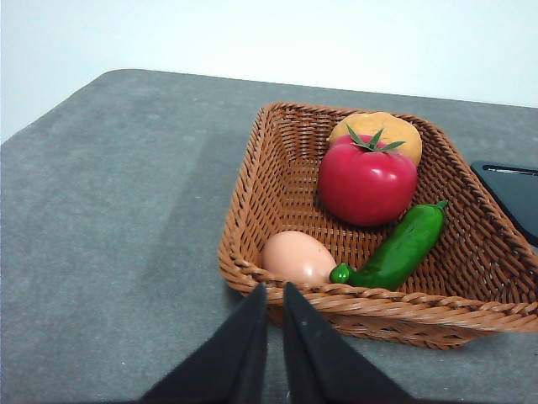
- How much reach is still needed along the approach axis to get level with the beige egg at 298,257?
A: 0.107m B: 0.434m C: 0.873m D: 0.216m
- A
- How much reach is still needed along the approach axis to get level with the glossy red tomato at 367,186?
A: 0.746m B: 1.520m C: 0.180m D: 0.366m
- C
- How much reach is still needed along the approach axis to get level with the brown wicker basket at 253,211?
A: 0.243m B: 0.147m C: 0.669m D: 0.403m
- B
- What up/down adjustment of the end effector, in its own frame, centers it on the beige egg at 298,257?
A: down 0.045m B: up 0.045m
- A
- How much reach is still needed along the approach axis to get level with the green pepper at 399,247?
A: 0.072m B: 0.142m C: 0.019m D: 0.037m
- B
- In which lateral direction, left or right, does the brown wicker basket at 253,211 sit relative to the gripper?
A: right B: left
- B
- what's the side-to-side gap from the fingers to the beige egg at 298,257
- right 0.014m
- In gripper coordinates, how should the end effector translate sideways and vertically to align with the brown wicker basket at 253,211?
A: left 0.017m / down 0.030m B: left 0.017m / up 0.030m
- A
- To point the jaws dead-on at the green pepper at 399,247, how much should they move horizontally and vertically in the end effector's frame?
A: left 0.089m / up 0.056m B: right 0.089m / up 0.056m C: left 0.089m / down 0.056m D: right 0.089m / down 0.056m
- D
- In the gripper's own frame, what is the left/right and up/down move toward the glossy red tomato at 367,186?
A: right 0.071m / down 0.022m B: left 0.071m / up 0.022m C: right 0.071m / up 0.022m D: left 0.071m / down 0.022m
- A
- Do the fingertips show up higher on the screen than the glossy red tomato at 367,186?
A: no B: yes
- A
